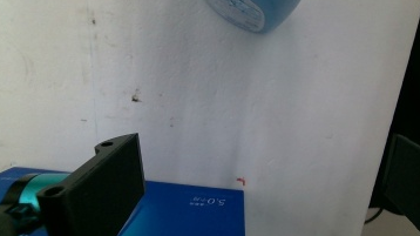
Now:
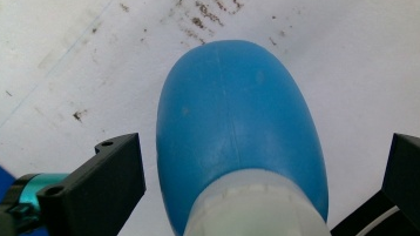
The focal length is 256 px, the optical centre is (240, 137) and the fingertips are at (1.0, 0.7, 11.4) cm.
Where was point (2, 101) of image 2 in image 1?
[84, 128]
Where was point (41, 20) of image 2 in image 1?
[59, 47]
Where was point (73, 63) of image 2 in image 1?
[101, 61]
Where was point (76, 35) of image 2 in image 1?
[87, 37]
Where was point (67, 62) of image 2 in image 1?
[97, 63]
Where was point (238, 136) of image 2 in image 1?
out of view
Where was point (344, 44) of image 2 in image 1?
out of view
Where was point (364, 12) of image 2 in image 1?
out of view
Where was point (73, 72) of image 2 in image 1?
[106, 67]
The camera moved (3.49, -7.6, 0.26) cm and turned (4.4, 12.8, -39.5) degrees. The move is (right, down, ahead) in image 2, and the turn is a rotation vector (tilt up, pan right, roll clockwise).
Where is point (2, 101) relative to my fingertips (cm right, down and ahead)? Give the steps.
Match in image 1: (84, 128)
Lens distortion: small
Corrected for the turn = (84, 128) rotated by (-4.4, -12.8, 39.5) degrees = (45, 13)
Parallax in y = 13 - 101 = -88 px
Pixels from centre = 13 - 137 = -124 px
Depth = (focal length * move down - pixels from centre * move ahead) / parallax = (256 * (-7.6) - (-124) * 0.26) / (-88) = (-1945.6 - (-32.24)) / (-88) = -1913.36 / (-88) = 21.7 cm
Right of the camera: about -20.4 cm
Down from the camera: about -3.1 cm
From the fingertips = (right, down, depth) - fingertips = (-20.4, -3.1, 21.7) - (1.0, 0.7, 11.4) = (-21.4, -3.8, 10.3) cm
Would closing now pinch that exact spot? no
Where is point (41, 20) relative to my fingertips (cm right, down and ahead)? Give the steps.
Match in image 1: (59, 47)
Lens distortion: small
Corrected for the turn = (59, 47) rotated by (-4.4, -12.8, 39.5) degrees = (86, -70)
Parallax in y = -70 - 20 = -90 px
Pixels from centre = -70 - 137 = -207 px
Depth = (focal length * move down - pixels from centre * move ahead) / parallax = (256 * (-7.6) - (-207) * 0.26) / (-90) = (-1945.6 - (-53.82)) / (-90) = -1891.78 / (-90) = 21.0 cm
Right of the camera: about -16.5 cm
Down from the camera: about -9.8 cm
From the fingertips = (right, down, depth) - fingertips = (-16.5, -9.8, 21.0) - (1.0, 0.7, 11.4) = (-17.5, -10.5, 9.6) cm
Would closing now pinch that exact spot? no
